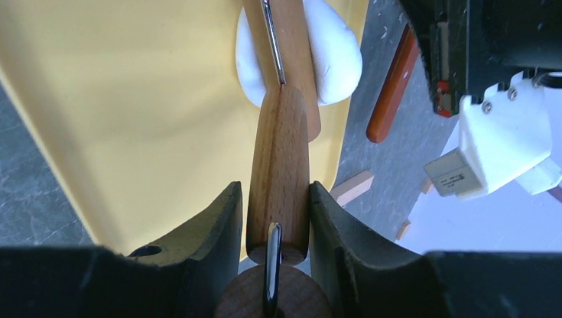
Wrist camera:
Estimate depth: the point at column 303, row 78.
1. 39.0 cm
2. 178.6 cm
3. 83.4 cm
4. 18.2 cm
4
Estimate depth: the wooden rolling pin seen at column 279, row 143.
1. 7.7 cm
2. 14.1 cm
2
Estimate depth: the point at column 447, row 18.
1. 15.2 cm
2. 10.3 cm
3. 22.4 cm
1
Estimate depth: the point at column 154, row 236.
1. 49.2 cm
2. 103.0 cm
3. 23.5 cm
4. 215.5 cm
3
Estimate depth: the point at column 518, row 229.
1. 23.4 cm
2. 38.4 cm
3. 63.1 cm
3
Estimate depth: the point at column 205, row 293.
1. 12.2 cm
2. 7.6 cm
2
